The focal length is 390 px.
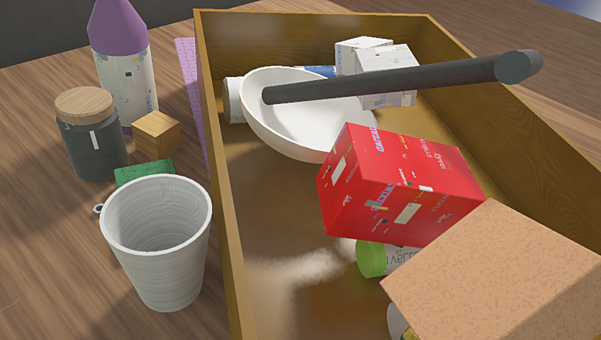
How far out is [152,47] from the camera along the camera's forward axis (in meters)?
0.730

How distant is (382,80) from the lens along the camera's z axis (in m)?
0.423

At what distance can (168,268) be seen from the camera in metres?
0.308

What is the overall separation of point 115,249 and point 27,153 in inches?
11.86

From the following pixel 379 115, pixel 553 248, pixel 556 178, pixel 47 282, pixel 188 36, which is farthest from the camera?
pixel 188 36

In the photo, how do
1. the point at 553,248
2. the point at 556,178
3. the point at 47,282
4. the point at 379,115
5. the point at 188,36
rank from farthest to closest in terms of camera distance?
the point at 188,36, the point at 379,115, the point at 556,178, the point at 47,282, the point at 553,248

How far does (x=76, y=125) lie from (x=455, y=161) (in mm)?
387

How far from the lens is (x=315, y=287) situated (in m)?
0.405

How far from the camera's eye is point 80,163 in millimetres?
449

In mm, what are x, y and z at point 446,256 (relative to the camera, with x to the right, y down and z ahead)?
(106, 63, 285)

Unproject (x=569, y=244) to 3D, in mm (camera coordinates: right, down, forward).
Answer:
(159, 44, 234)

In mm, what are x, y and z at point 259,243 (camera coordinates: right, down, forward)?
(-46, 81, 437)

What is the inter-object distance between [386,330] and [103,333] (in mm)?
260

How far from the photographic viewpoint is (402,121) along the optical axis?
2.124 feet

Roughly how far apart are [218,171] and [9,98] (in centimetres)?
42.8

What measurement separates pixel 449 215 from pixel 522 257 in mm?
110

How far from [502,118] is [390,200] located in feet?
0.995

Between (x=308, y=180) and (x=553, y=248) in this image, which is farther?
(x=308, y=180)

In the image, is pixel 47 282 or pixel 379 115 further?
pixel 379 115

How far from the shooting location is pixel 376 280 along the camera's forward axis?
42.1 centimetres

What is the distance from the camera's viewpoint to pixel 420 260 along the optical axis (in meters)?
0.298

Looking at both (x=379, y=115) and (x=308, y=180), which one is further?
(x=379, y=115)

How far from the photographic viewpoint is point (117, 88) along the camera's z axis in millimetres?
494
